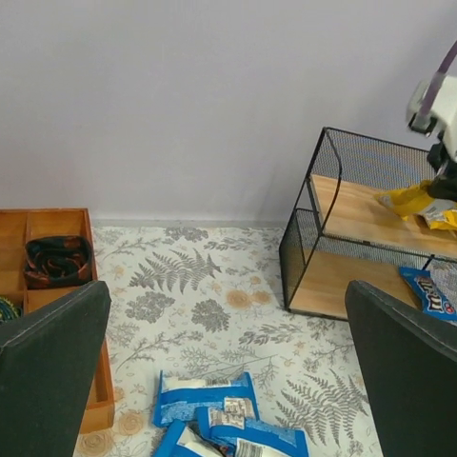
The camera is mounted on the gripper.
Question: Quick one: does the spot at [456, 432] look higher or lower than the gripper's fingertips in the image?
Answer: lower

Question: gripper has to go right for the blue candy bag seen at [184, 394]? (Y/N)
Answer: N

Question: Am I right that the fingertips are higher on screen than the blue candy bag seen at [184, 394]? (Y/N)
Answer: Y

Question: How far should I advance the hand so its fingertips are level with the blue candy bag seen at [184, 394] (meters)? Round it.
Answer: 0.08m

